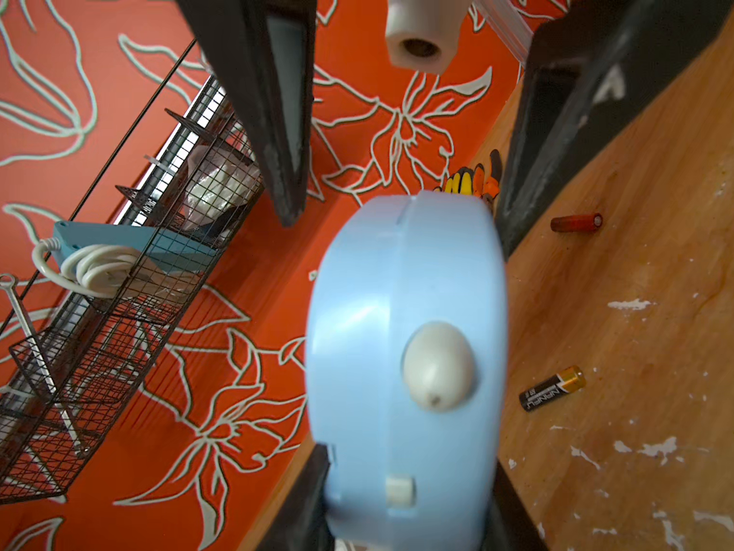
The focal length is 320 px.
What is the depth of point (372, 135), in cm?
58.9
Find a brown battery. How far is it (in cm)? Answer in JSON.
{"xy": [579, 223], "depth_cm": 29.3}
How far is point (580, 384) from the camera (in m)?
0.223
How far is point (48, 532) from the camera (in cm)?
48.7
